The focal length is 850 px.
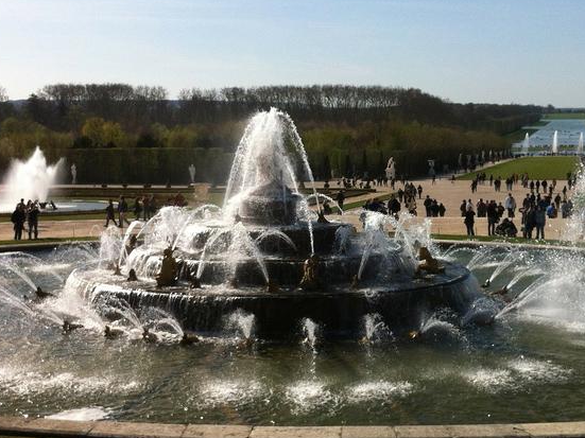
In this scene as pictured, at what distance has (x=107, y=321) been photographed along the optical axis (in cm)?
1750

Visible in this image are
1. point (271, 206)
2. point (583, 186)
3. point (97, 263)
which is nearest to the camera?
point (271, 206)

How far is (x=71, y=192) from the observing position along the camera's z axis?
65.1m

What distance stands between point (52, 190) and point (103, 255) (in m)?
44.5

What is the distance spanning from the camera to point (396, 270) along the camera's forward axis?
61.8 ft

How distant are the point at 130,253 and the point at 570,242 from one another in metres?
16.1

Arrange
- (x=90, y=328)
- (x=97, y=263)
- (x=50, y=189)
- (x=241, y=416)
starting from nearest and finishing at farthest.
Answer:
(x=241, y=416) < (x=90, y=328) < (x=97, y=263) < (x=50, y=189)

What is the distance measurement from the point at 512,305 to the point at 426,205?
2176 centimetres

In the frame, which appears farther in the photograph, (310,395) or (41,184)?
(41,184)

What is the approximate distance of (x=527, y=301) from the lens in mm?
19137

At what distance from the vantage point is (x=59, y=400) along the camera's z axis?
491 inches

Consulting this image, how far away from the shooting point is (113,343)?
15.9 meters

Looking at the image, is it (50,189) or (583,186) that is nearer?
(583,186)

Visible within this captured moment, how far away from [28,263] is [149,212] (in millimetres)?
15764

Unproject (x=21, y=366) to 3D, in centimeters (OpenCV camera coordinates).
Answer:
(-451, 247, 1432)

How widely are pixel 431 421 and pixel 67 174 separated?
2847 inches

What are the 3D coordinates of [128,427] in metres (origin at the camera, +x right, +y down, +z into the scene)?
(-2.01, 2.58, 10.46)

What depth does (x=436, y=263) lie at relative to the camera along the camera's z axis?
19.1 m

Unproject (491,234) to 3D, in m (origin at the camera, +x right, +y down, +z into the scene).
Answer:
(7.67, 0.61, 32.30)

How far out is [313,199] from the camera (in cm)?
5277

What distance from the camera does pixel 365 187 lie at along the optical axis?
208 feet

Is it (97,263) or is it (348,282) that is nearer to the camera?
(348,282)

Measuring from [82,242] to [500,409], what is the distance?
21020mm
